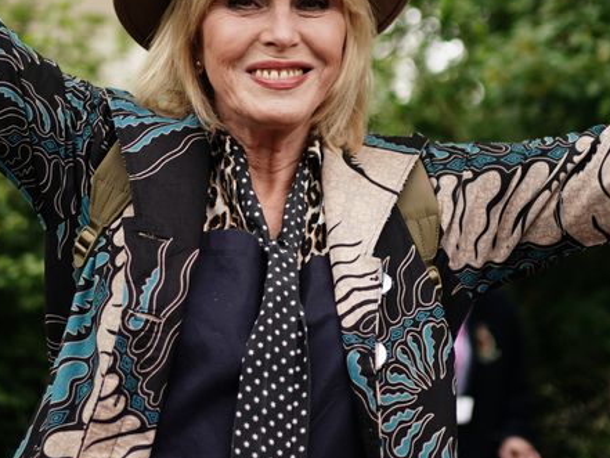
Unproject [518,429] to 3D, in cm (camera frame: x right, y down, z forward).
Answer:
(81, 76, 512)

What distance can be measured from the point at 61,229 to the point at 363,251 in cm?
47

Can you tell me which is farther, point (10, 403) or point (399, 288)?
point (10, 403)

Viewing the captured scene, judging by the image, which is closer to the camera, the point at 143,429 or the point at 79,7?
the point at 143,429

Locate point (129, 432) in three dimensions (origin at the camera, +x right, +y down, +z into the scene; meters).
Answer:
(-0.25, 0.29, 1.89)

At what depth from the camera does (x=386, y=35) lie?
6479 millimetres

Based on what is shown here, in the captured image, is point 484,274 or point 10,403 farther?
point 10,403

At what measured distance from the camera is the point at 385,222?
2.05 metres

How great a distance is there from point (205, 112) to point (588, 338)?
5.10 metres

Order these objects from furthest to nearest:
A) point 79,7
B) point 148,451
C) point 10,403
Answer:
point 79,7
point 10,403
point 148,451

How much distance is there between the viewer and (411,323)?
2.01 meters

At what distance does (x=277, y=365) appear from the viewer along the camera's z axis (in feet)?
6.36

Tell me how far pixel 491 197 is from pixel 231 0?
0.54 metres

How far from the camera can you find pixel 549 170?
2.07m

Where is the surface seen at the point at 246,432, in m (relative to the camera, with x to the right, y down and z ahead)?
(-0.08, 0.29, 1.91)

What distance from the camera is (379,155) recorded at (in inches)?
85.4

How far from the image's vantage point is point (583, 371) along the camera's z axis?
281 inches

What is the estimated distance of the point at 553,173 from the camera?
6.77 ft

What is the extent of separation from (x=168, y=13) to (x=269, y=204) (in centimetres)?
40

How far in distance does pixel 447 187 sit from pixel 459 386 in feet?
9.56

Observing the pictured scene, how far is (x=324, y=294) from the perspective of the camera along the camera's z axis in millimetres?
2029

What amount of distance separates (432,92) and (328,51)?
490 centimetres

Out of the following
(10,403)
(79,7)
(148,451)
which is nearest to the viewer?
(148,451)
